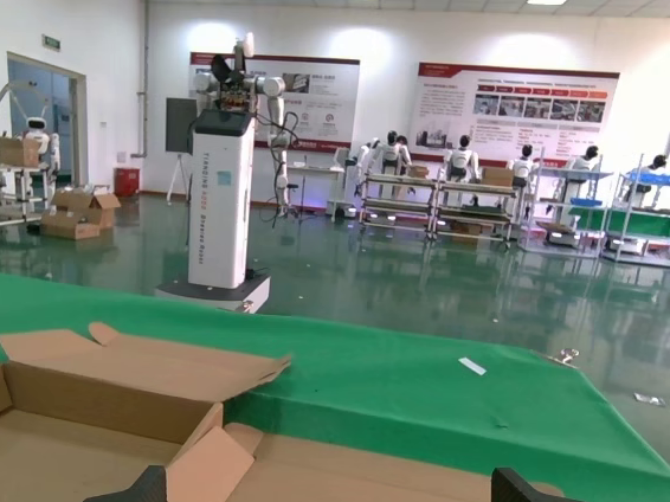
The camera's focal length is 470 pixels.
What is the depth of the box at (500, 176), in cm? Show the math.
Real span ≈ 34.7 cm
Edge pixels: (484, 175), (513, 178)
Span in pixels = √((513 - 484)² + (178 - 175)²) = 29 px
Distance = focal length × real span / span in pixels = 470 × 34.7 / 29 = 562.4 cm
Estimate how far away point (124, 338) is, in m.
0.70
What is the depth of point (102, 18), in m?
6.06
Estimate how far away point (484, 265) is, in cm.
477.1
